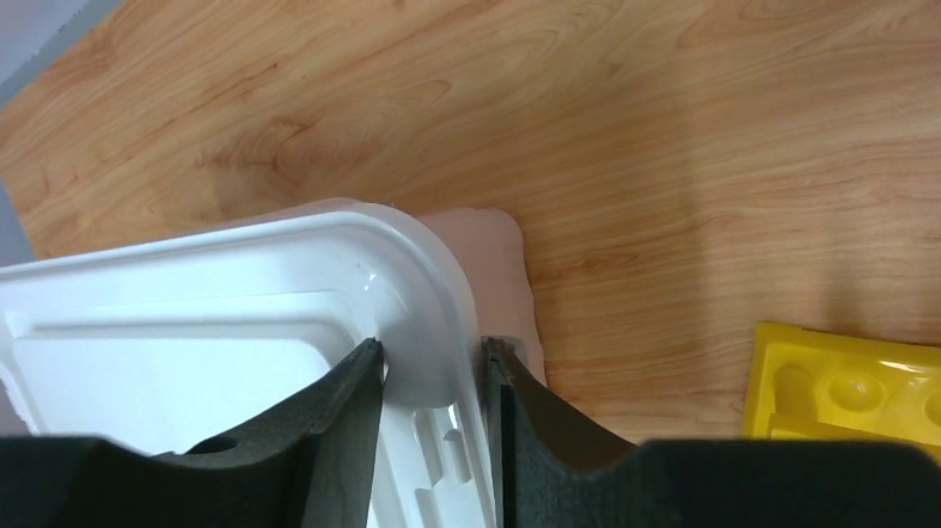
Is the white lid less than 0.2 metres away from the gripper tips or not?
yes
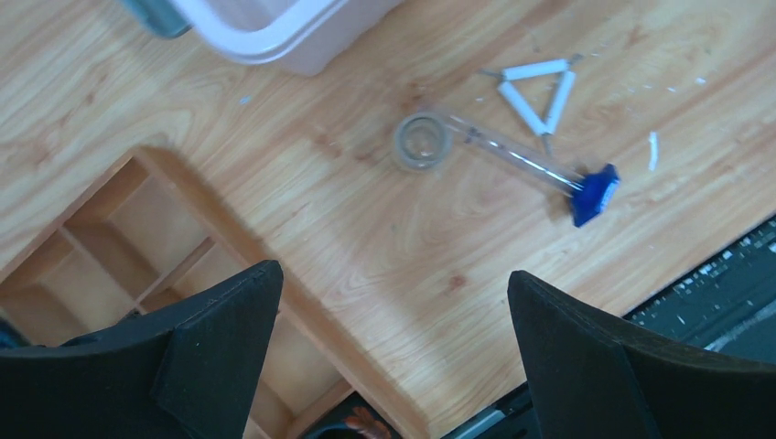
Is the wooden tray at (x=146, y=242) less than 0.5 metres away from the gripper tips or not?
yes
